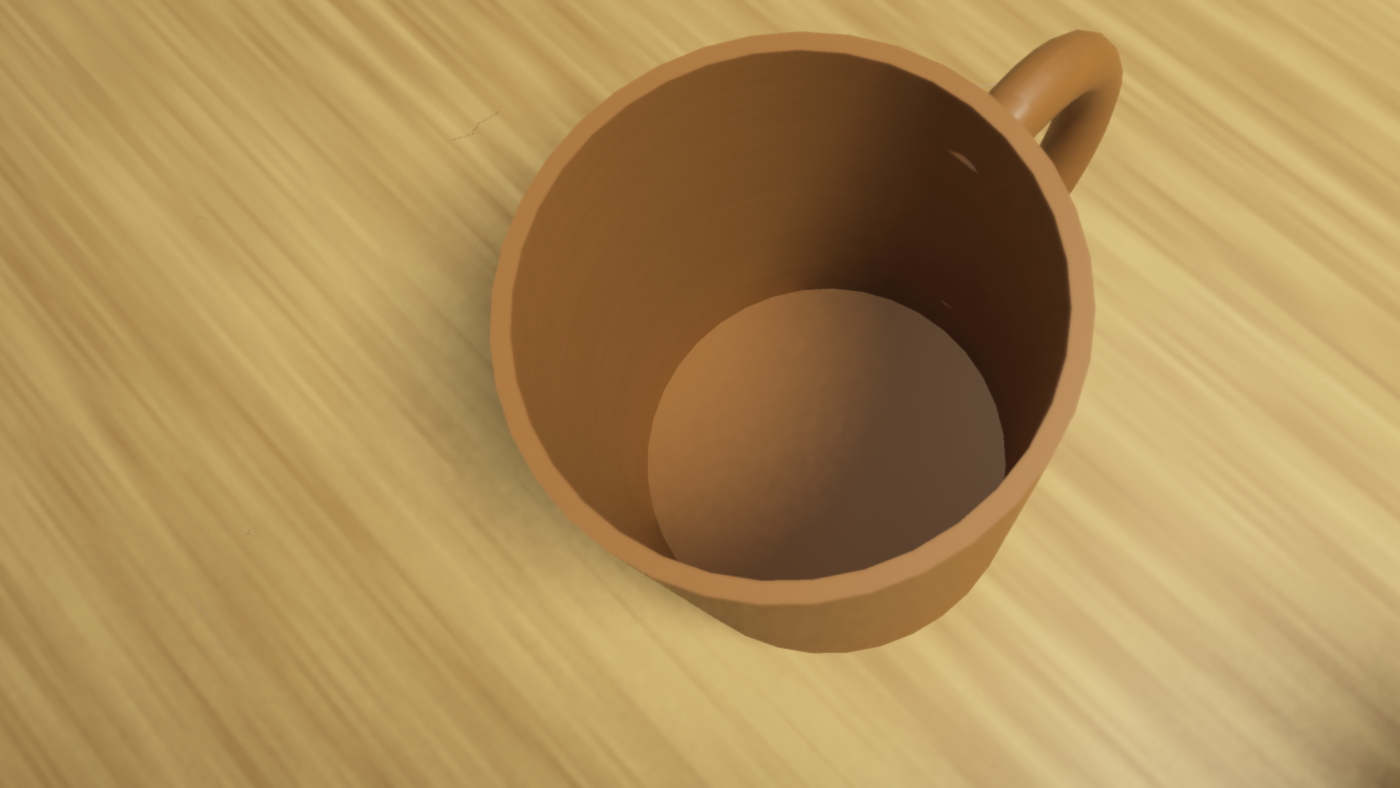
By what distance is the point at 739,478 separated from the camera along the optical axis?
26.0cm

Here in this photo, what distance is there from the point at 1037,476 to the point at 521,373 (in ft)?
0.235

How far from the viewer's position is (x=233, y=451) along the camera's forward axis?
0.935 feet

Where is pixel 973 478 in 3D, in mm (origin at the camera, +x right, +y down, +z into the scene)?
(57, 18, 253)

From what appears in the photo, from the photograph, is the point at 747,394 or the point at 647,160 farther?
the point at 747,394

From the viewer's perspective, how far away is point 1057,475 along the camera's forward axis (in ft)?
0.834

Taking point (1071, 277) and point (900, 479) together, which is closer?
point (1071, 277)

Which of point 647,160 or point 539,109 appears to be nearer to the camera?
point 647,160

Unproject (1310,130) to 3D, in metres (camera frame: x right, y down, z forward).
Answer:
(0.134, -0.058, 0.266)

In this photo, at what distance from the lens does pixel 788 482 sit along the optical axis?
0.259 m

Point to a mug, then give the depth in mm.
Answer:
[807,323], 267 mm

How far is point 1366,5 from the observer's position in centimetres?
27.1

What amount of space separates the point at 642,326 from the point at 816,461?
5.1cm

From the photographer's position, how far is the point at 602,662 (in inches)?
10.18

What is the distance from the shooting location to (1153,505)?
0.250 m

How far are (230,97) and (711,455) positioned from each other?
0.527 ft

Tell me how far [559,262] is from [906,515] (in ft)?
0.337

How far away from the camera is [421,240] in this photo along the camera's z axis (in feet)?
0.959
